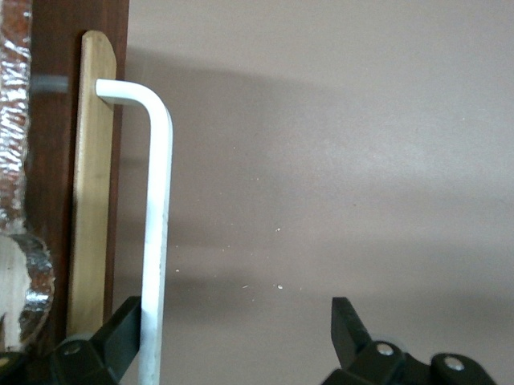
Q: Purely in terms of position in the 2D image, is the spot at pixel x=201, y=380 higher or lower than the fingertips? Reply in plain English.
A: In the 2D image, the spot at pixel x=201, y=380 appears lower than the fingertips.
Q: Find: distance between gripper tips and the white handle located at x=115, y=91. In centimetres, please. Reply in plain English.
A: Straight-line range from the fingertips to the white handle located at x=115, y=91: 12.3 centimetres.
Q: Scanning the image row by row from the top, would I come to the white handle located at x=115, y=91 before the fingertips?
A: Yes.
